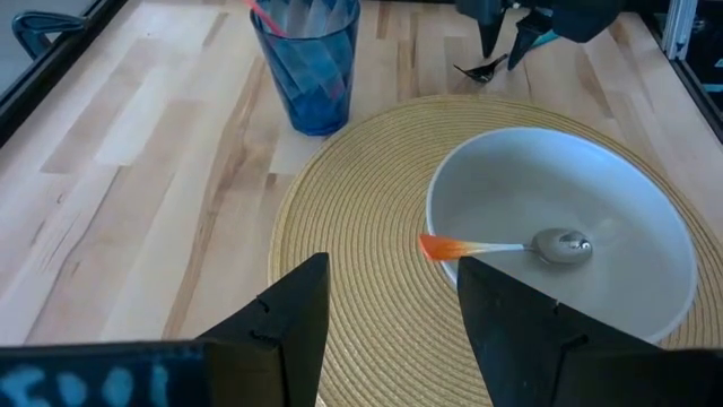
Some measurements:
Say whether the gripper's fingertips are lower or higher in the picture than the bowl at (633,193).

lower

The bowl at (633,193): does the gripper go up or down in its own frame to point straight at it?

down

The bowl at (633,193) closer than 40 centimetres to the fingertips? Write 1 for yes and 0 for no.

1

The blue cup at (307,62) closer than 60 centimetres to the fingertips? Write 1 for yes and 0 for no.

1

